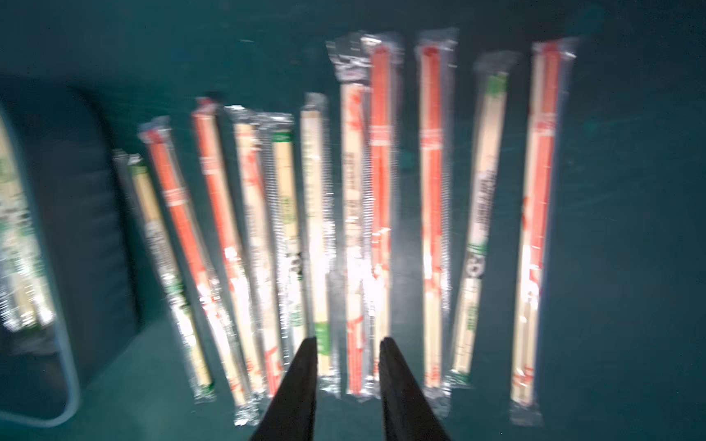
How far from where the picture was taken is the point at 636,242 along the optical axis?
179 millimetres

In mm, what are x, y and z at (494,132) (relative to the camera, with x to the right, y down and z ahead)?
(84, -50, 168)

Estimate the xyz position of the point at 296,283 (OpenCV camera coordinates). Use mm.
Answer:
(-44, 45, 214)

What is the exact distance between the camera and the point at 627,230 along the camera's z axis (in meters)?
0.177

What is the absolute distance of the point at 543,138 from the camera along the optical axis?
0.544 feet

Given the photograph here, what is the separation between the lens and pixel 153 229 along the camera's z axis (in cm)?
21.4

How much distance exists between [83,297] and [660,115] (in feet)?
1.234

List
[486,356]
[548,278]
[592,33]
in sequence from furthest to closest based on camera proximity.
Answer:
[486,356]
[548,278]
[592,33]

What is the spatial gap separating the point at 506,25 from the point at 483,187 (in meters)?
0.084

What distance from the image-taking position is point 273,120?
0.588 feet

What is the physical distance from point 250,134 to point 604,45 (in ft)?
0.689

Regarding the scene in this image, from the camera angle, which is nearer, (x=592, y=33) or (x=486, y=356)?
(x=592, y=33)

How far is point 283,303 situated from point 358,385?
0.298ft

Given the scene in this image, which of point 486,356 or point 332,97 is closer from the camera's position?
point 332,97

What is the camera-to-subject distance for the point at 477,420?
23.4cm

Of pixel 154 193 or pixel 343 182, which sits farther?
pixel 154 193

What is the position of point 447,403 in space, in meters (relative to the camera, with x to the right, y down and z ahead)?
(0.075, 0.137, 0.233)

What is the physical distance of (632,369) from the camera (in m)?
0.204

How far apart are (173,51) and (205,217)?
0.359ft

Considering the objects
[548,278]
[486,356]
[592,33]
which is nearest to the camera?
[592,33]

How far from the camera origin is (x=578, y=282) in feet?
0.624

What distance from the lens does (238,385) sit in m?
0.255

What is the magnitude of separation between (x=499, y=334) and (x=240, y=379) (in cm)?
22.0
